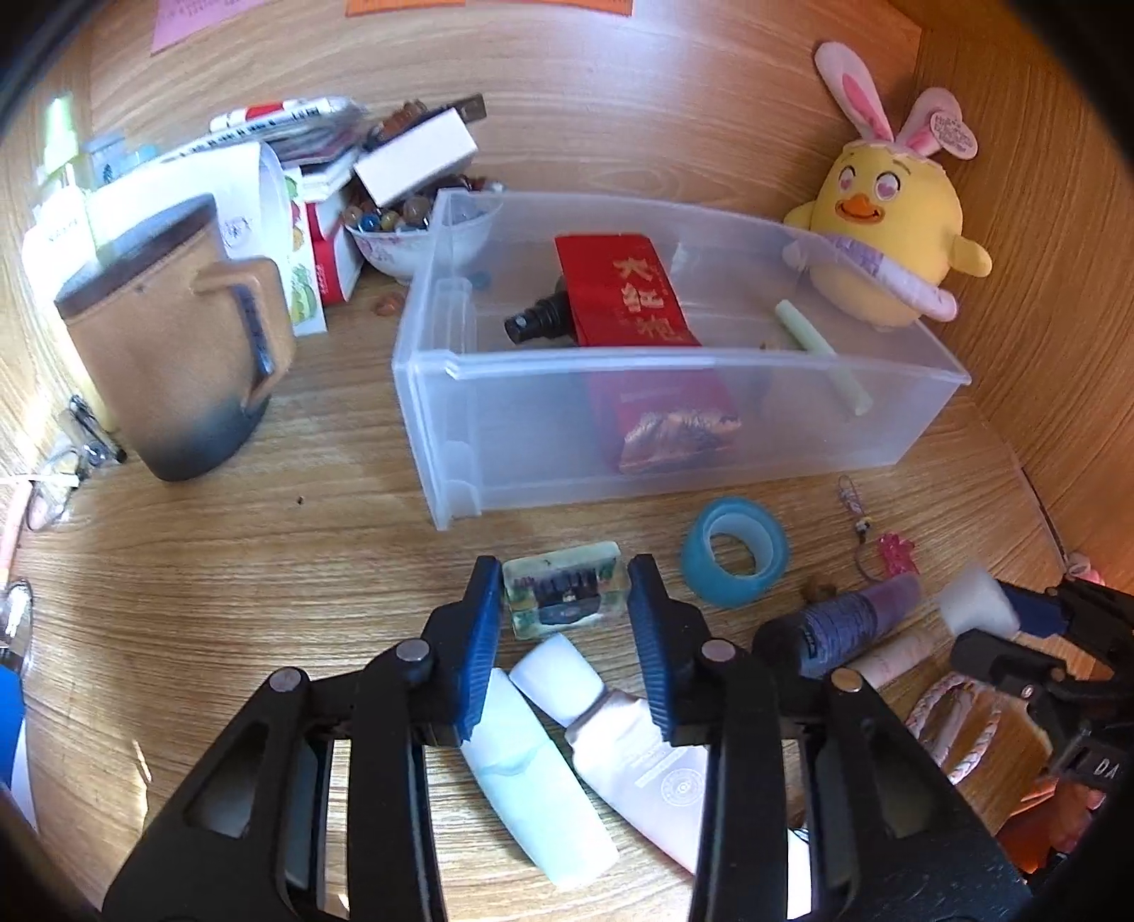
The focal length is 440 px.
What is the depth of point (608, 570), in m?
0.121
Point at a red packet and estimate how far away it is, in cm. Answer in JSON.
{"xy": [624, 291], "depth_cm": 19.9}
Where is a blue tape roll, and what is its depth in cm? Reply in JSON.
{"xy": [733, 550], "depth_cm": 16.3}
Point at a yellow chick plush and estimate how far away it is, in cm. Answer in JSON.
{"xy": [885, 227], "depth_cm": 23.5}
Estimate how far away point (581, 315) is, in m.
0.189
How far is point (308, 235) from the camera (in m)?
0.193
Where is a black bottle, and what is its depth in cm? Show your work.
Position in the image: (538, 319)
Edges: (504, 321), (570, 307)
Apparent size = sqrt((570 - 504)**2 + (321 - 307)**2) = 67 px
Real size ~ 3.2 cm
Depth = focal length * real size / apparent size = 440 * 3.2 / 67 = 21.0 cm
